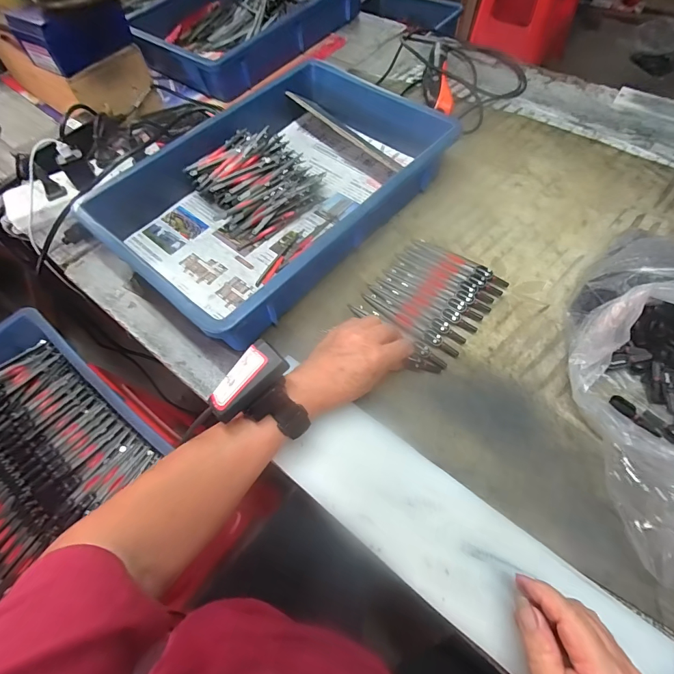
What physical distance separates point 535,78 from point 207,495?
0.817 m

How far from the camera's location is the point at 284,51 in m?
0.728

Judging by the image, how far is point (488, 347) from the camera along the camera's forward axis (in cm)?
42.9

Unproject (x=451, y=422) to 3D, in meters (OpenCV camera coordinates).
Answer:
(0.115, 0.086, 0.387)

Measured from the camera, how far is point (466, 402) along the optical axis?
1.303 feet

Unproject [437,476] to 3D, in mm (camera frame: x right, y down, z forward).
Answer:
(94, 130, 358)

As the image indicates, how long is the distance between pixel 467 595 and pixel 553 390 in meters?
0.214

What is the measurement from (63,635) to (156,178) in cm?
50.7

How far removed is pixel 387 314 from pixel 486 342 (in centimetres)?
11.5

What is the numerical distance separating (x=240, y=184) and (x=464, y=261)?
12.07 inches

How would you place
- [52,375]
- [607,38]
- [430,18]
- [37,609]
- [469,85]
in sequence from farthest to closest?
[607,38], [430,18], [469,85], [52,375], [37,609]

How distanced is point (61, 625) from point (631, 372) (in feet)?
1.649

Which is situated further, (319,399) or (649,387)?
(649,387)

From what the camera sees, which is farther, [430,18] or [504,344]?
[430,18]

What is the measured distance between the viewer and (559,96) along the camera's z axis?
645mm

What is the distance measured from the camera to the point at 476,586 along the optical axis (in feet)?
1.018

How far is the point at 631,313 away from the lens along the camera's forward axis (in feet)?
1.124

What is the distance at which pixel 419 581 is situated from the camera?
0.312 metres

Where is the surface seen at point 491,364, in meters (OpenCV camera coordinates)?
(0.167, 0.029, 0.418)

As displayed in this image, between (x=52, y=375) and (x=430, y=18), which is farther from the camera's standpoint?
(x=430, y=18)

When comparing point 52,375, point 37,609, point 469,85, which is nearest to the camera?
point 37,609

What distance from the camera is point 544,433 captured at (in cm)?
37.7

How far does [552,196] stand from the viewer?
537 millimetres
